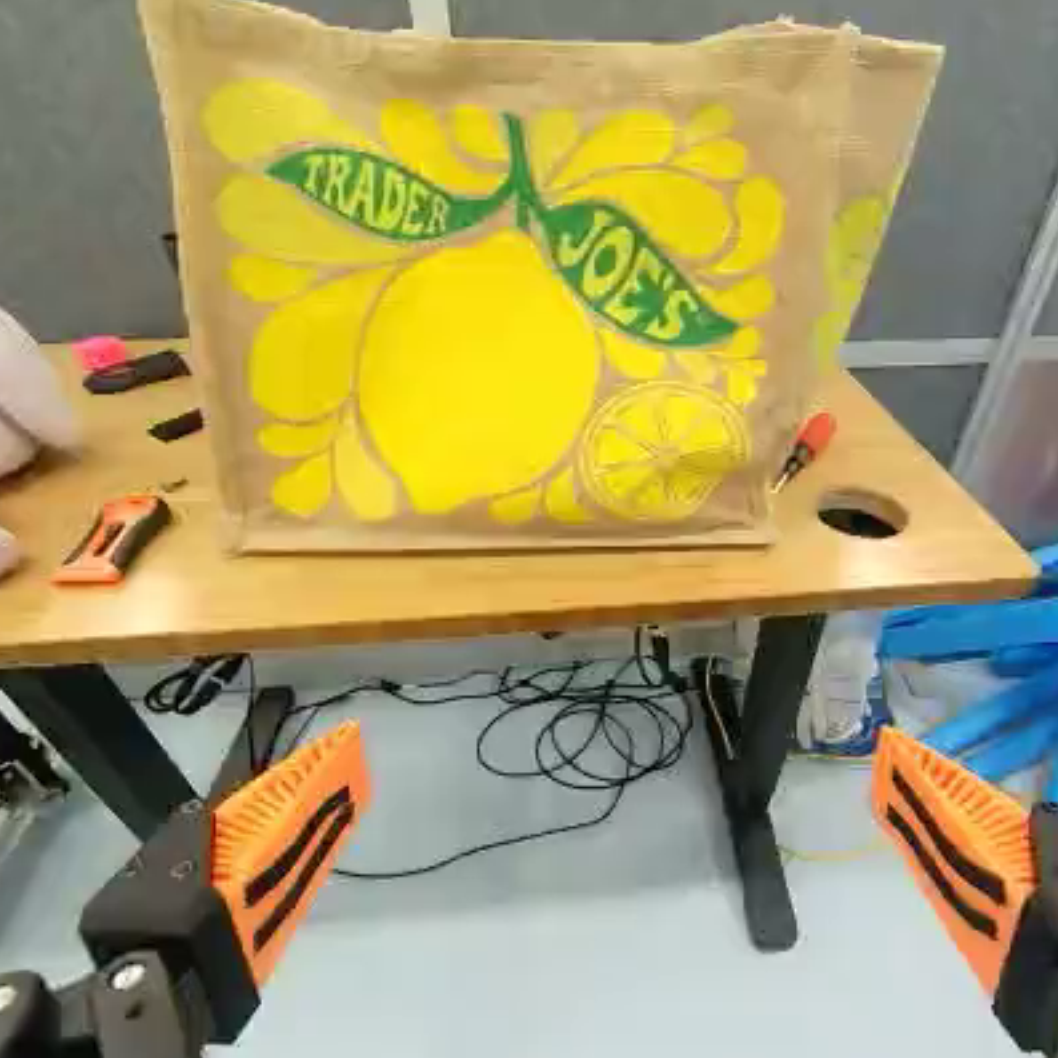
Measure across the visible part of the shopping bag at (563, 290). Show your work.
Actual span: about 42.5 cm
Edges: (183, 250), (848, 321)
Span in pixels = sqrt((848 - 183)^2 + (321 - 250)^2) = 669 px
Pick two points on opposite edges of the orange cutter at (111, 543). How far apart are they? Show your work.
Actual span: about 9.5 cm
Edges: (76, 585), (153, 493)
Span in pixels = sqrt((153 - 76)^2 + (585 - 493)^2) = 120 px
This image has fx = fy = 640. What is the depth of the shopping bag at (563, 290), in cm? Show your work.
Depth = focal length * actual span / span in pixels = 640 * 42.5 / 669 = 40.7 cm
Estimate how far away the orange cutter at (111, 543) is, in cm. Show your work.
Depth = focal length * actual span / span in pixels = 640 * 9.5 / 120 = 50.7 cm
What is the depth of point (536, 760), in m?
1.221
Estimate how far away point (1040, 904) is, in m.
0.115
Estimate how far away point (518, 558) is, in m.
0.491
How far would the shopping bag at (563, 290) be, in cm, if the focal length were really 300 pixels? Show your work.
Depth = focal length * actual span / span in pixels = 300 * 42.5 / 669 = 19.1 cm
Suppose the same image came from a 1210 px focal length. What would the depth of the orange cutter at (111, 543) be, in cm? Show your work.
Depth = focal length * actual span / span in pixels = 1210 * 9.5 / 120 = 95.8 cm
